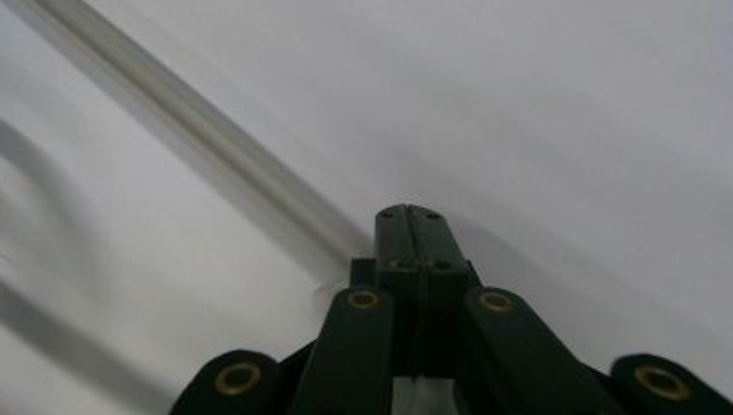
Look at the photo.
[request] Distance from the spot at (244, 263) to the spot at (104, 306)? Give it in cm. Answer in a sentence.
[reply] The spot at (244, 263) lies at a distance from the spot at (104, 306) of about 4.6cm.
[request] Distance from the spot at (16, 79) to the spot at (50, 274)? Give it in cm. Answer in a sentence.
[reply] The spot at (16, 79) lies at a distance from the spot at (50, 274) of about 7.8cm.
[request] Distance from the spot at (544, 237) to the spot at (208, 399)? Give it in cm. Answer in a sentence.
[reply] The spot at (544, 237) lies at a distance from the spot at (208, 399) of about 11.5cm.
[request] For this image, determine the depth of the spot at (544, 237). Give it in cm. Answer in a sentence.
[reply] The estimated depth of the spot at (544, 237) from the camera is 13.2cm.
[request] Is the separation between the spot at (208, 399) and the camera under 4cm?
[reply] No
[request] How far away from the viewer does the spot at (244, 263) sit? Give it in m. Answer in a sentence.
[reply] The range from the camera to the spot at (244, 263) is 0.129m.
